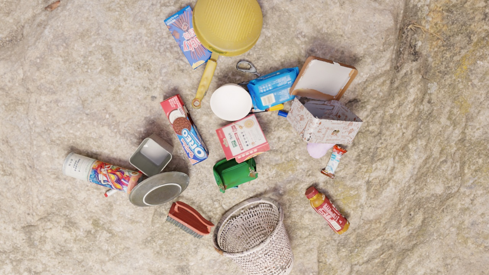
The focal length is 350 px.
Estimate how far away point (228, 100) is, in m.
0.98
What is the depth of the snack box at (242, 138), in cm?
102.6
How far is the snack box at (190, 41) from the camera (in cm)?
99.8
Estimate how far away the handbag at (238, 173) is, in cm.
103.5
